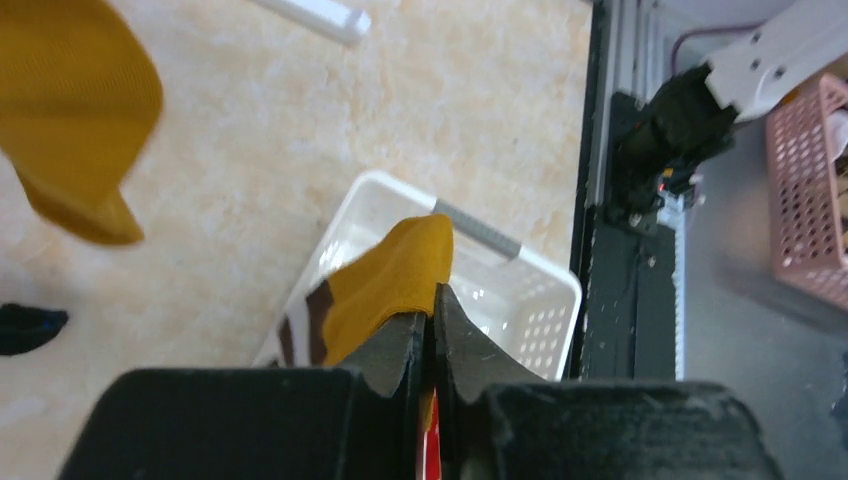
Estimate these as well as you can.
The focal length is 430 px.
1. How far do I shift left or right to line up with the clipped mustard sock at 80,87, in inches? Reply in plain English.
I need to move sideways to line up with the clipped mustard sock at 80,87, and the move is 4.1 in left.
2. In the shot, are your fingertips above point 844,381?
Yes.
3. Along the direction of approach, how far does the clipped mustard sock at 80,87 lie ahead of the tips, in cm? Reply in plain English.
Only counting the approach direction, the clipped mustard sock at 80,87 is forward of the fingertip plane by 3.3 cm.
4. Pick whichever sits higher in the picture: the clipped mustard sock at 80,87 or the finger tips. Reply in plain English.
In the picture, the clipped mustard sock at 80,87 appears higher than the finger tips.
